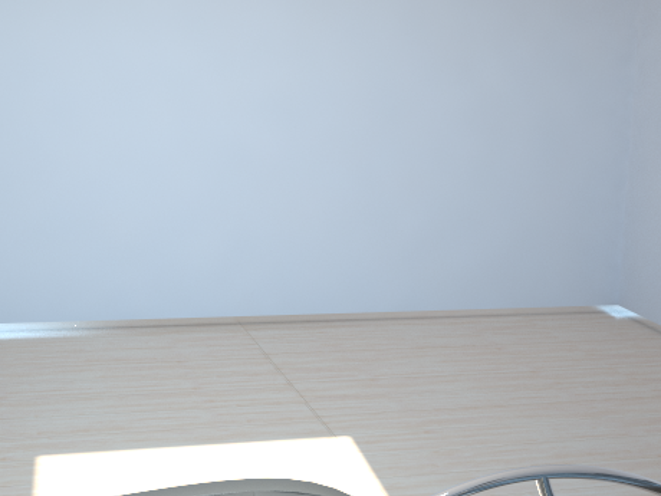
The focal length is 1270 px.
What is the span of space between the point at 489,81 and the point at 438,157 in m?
0.52

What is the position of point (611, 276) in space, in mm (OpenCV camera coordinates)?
(1686, 173, 7575)

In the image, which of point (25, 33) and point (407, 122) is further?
point (407, 122)

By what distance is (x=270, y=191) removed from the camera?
6912 mm

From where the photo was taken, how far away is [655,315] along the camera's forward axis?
7.19m

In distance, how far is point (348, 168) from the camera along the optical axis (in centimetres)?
701

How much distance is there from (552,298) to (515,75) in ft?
4.42

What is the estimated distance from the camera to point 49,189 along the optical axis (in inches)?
260

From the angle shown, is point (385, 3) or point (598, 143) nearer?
point (385, 3)

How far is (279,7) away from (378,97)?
0.73m

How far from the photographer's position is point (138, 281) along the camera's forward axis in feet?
22.3

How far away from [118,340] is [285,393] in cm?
120

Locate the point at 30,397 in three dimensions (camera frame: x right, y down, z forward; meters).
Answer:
(-1.28, 0.64, 5.59)

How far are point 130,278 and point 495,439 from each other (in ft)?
7.90

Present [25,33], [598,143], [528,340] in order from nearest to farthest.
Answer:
1. [25,33]
2. [528,340]
3. [598,143]

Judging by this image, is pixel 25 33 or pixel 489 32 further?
pixel 489 32

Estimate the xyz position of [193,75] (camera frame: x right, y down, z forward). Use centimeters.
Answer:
(-71, -90, 668)

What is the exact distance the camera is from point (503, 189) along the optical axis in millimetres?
7279

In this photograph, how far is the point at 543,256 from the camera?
7.43 m

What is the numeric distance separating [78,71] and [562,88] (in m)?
2.72

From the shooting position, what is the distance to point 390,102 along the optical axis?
6998 mm

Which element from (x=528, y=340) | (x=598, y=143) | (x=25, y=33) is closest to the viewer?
(x=25, y=33)

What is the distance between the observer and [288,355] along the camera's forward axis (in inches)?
252
